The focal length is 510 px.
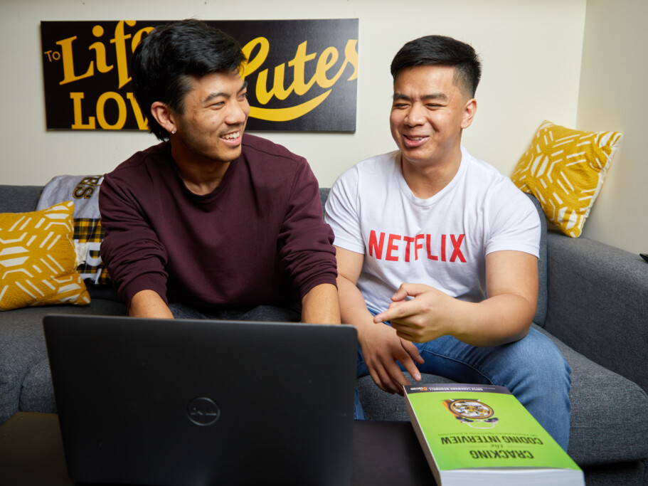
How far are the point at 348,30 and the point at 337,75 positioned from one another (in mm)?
181

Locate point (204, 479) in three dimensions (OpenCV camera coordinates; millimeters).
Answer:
(-146, 288, 618)

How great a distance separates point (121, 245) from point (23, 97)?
4.77 ft

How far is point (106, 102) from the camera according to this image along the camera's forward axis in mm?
2168

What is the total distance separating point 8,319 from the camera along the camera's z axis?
1589 mm

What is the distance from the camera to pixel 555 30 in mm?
2016

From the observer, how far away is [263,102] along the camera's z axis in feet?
6.97

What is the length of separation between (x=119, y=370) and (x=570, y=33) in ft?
6.92

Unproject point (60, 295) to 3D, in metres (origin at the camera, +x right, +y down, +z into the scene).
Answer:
(-0.89, 0.18, 1.71)

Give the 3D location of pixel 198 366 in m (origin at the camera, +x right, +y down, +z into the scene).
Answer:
(-0.14, 0.14, 0.58)

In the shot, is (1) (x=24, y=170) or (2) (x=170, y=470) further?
(1) (x=24, y=170)

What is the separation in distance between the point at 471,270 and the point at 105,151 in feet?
5.52

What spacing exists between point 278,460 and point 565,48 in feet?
6.66

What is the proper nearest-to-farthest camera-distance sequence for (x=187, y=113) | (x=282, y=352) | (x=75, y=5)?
(x=282, y=352)
(x=187, y=113)
(x=75, y=5)

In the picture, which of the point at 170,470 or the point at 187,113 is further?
the point at 187,113

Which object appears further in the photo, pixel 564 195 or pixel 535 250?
pixel 564 195

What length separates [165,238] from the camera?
1.29m

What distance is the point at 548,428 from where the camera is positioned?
1.04 meters

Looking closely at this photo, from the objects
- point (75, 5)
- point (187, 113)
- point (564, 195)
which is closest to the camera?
point (187, 113)

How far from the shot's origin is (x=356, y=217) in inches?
56.1

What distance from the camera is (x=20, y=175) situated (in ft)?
7.52

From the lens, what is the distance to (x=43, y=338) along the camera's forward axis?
1450 mm

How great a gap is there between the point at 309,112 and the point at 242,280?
1017mm
